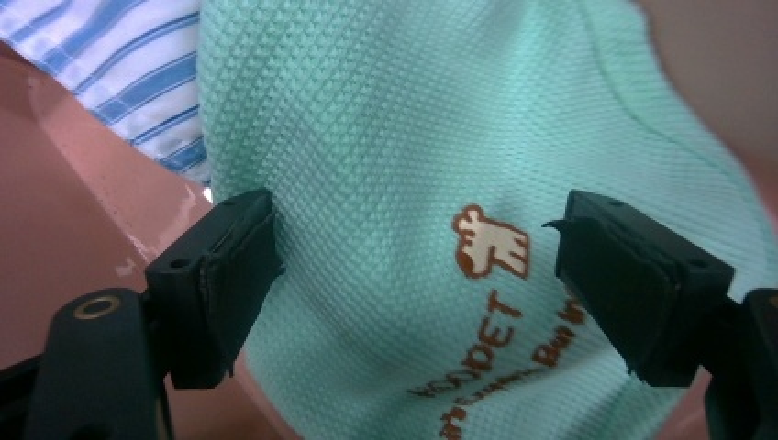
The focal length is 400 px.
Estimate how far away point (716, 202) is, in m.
0.103
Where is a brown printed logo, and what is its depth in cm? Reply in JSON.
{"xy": [494, 244], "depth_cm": 9.7}
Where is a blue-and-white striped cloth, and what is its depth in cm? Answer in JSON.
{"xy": [118, 63], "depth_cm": 8.3}
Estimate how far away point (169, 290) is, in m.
0.064
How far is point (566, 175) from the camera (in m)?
0.105
